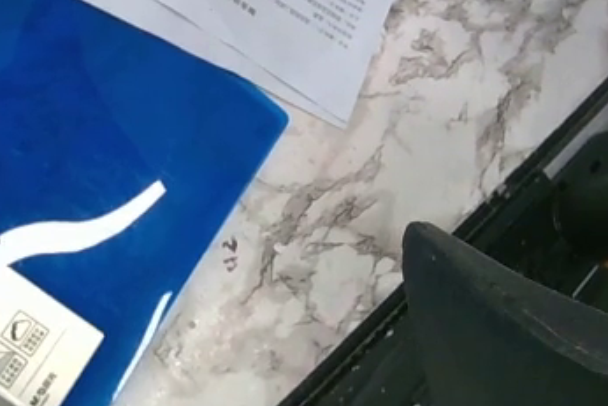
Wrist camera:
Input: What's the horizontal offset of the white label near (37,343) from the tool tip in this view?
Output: Roughly 9.0 cm left.
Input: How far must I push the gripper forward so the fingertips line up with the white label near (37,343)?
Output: 6.6 cm.
